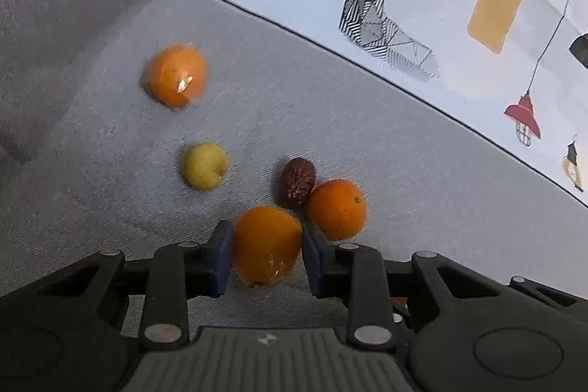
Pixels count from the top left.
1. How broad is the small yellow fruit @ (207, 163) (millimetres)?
Roughly 24 mm.
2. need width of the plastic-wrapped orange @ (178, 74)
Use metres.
Roughly 0.039 m.
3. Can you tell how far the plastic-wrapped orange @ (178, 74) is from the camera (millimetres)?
Roughly 208 mm.
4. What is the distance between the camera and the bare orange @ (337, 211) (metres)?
Roughly 0.201 m.
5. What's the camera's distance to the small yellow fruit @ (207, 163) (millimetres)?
Roughly 195 mm.
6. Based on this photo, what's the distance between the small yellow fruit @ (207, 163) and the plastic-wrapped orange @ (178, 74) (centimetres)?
Roughly 5.8 cm.
